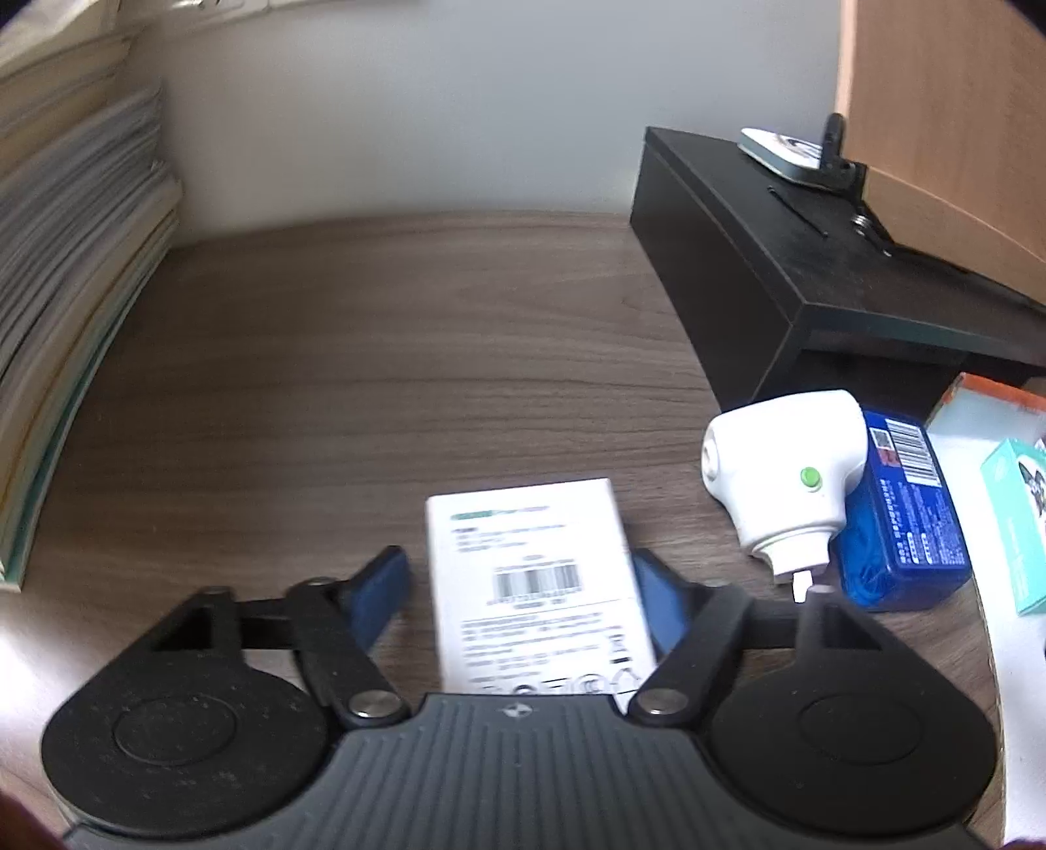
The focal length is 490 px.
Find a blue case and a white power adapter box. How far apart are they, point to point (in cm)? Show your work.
Blue case: at (902, 556), depth ≈ 13.7 cm
White power adapter box: at (535, 594), depth ≈ 13.1 cm
Offset across the image ≈ 13.9 cm
Depth offset = 13.7 - 13.1 = 0.6 cm
Total distance = sqrt(offset across the image^2 + depth offset^2) = sqrt(13.9^2 + 0.6^2) = 13.9 cm
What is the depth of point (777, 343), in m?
0.167
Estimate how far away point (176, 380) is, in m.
0.210
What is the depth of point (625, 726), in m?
0.055
